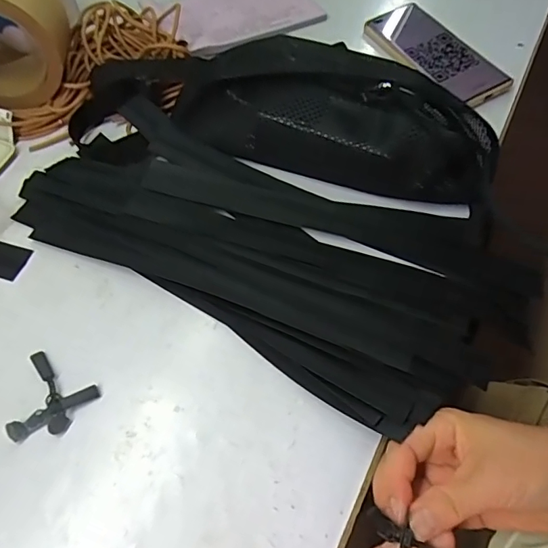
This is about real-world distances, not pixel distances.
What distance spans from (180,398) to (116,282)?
4.33 inches

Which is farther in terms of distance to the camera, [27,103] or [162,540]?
[27,103]

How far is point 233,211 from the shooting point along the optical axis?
0.402 m

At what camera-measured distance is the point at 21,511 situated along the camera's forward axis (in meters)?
0.291

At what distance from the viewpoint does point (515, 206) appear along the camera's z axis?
1.858 m

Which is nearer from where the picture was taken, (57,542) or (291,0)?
(57,542)

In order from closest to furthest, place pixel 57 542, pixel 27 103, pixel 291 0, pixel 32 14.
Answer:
1. pixel 57 542
2. pixel 32 14
3. pixel 27 103
4. pixel 291 0

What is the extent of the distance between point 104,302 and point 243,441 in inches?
5.99

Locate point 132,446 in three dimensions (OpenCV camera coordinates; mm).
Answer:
(-95, 116, 312)

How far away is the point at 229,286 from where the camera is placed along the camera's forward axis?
0.357 meters

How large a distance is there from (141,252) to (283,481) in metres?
0.203

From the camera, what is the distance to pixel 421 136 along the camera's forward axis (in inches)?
14.44

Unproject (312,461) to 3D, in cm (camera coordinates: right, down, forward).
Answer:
(2.6, 12.5, 31.0)

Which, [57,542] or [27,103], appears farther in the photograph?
[27,103]

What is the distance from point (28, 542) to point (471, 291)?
0.357 meters

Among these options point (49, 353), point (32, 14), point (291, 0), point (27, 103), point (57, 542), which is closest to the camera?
point (57, 542)

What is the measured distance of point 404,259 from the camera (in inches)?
15.30

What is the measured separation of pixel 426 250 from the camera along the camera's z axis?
39.3 centimetres

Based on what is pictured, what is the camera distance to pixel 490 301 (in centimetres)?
37.6

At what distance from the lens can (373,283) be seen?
36.8 centimetres

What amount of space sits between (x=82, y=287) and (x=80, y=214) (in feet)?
0.205

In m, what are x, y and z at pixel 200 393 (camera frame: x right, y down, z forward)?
(-0.052, 0.085, 0.331)

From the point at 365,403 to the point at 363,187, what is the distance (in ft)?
0.646
